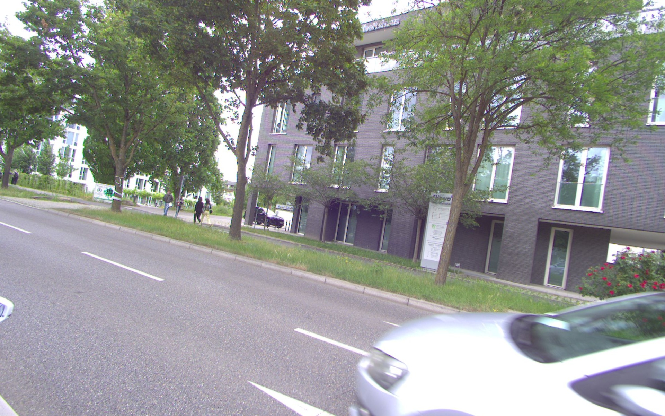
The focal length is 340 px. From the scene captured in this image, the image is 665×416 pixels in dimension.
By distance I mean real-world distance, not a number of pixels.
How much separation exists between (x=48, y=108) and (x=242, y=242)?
47.1 ft

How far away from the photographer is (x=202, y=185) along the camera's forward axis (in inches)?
1387

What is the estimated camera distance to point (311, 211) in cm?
2274

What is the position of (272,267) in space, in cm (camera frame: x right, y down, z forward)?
(-158, 124, 879)

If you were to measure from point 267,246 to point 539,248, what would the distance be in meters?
12.8

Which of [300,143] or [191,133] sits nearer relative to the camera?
[300,143]

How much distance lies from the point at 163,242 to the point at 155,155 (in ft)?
92.4

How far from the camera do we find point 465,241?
18210mm

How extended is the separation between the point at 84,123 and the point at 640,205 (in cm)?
2460

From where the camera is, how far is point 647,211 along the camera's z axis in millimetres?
13084

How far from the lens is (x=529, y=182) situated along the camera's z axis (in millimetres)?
15475

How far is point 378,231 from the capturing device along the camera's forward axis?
2131 cm

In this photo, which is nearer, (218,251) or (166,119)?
(218,251)

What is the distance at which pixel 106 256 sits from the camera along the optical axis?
25.4ft

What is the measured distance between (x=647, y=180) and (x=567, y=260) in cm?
439

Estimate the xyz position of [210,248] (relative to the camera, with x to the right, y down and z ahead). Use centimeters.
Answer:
(-368, 89, 1016)

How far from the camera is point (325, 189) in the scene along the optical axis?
58.8ft

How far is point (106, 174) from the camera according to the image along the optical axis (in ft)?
98.6

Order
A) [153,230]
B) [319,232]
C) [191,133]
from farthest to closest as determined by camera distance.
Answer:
[191,133] → [319,232] → [153,230]

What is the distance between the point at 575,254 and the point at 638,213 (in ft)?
9.79

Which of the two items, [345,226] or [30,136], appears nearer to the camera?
[345,226]

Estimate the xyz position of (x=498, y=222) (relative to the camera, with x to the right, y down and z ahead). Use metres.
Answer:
(8.48, 0.23, 17.65)

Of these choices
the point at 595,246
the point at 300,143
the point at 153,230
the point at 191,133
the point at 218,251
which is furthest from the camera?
the point at 191,133
